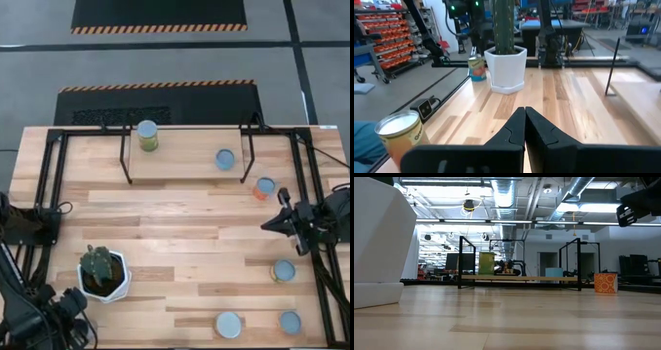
Query: Which has the larger distance to the camera, the yellow-labelled can @ (399, 132) or point (539, 72)?
Result: Point (539, 72)
Query: Which has the larger distance to the camera, point (372, 15) or point (553, 118)?
Result: Point (372, 15)
Query: Which has the larger distance to the camera, point (557, 99) or point (407, 35)?
Result: Point (407, 35)
Query: Which has the larger distance to the camera, point (419, 54) or point (505, 99)?
Result: Point (419, 54)
Query: Measure the straight-line distance from point (557, 99) to point (539, 72).
Result: 24.1 cm
